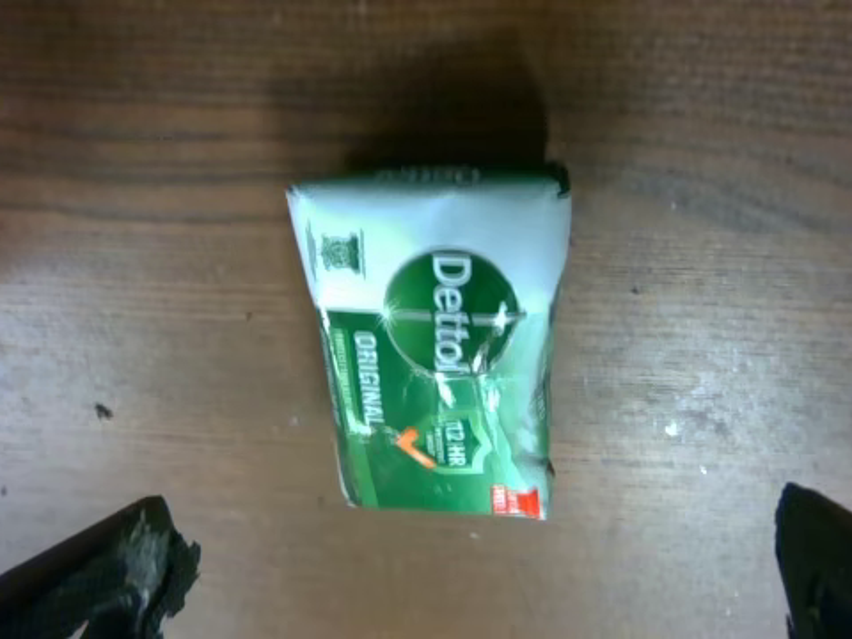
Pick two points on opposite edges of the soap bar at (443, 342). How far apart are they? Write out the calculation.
True size: about 4.9 cm
Opposite edges: (323, 342), (551, 342)
Apparent size = 551 - 323 = 228 px
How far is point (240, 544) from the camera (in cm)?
20.1
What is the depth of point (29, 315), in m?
0.163
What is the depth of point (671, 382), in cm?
15.7
